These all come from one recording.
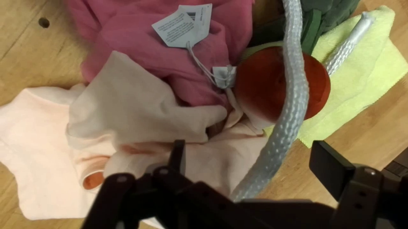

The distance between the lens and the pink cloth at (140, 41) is 19.7 centimetres.
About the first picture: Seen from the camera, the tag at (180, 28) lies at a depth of 20.5 centimetres.
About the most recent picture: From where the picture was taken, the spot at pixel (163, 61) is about 18.5 centimetres away.
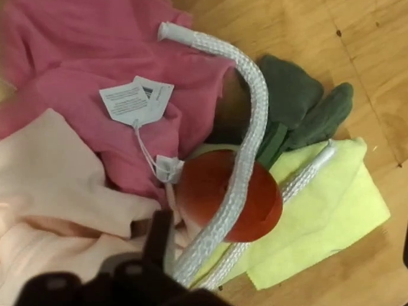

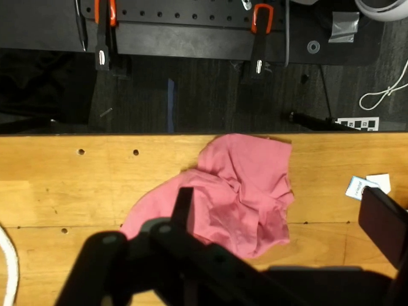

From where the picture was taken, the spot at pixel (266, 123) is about 138.2 centimetres away.
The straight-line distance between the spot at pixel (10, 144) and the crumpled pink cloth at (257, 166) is 36.4 centimetres.
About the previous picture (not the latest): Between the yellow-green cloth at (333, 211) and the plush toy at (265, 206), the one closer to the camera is the plush toy.
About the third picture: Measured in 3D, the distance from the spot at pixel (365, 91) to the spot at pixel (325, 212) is 106.6 centimetres.
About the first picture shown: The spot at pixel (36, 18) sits 22.6 centimetres from the camera.
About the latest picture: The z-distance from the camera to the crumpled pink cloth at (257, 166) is 45.5 centimetres.
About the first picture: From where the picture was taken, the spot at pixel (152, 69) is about 18.4 centimetres away.
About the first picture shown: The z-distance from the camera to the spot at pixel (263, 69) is 18.9 centimetres.
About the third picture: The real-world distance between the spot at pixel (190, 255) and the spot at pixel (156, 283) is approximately 3.3 centimetres.
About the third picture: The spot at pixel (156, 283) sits 11.6 centimetres from the camera.
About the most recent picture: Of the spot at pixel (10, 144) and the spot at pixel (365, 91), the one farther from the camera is the spot at pixel (365, 91).
